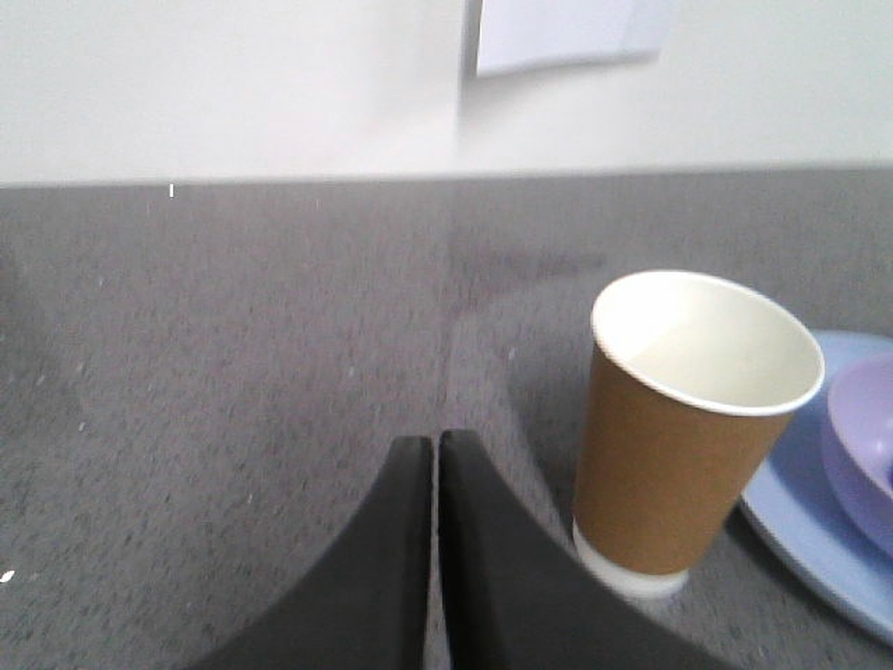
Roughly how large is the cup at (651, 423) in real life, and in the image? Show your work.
Physical size ~ 14.1 cm
Edge pixels: (575, 532), (746, 289)
Apparent size = sqrt((746 - 575)**2 + (532 - 289)**2) = 297 px
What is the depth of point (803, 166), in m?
0.697
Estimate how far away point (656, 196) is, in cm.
63.1
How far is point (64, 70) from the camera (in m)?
0.582
